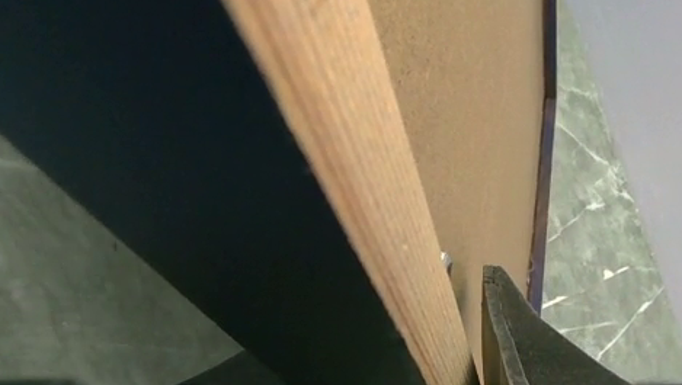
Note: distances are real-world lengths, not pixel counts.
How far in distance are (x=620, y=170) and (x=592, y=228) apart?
93 millimetres

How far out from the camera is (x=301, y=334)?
6.6cm

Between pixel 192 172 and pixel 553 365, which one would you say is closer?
pixel 192 172

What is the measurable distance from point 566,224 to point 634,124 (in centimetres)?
15.3

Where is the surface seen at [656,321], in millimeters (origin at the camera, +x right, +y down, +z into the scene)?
(277, 114, 514)

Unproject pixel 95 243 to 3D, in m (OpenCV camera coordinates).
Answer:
(-0.095, 0.020, 0.269)

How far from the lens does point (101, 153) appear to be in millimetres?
46

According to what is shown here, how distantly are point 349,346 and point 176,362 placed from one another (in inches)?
8.71

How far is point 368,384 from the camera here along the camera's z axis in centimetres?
7.4

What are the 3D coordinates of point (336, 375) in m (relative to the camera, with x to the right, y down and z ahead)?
(0.000, 0.021, 0.073)

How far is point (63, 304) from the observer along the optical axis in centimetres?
25.5

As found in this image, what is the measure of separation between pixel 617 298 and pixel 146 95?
20.31 inches

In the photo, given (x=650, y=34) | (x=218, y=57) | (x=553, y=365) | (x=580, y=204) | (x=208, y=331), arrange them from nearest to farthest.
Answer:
(x=218, y=57), (x=553, y=365), (x=208, y=331), (x=580, y=204), (x=650, y=34)

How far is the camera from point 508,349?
3.52 inches

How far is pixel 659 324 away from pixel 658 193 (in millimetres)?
120

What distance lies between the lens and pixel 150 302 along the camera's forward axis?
27.3 centimetres

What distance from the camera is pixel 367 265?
0.174 feet

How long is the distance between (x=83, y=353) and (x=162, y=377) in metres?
0.030

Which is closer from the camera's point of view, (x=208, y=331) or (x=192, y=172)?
(x=192, y=172)

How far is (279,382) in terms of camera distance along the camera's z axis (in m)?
0.081

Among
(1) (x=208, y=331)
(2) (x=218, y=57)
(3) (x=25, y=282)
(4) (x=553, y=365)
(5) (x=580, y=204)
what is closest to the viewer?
(2) (x=218, y=57)

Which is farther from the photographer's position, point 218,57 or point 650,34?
point 650,34

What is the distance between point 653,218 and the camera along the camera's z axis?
0.549 m
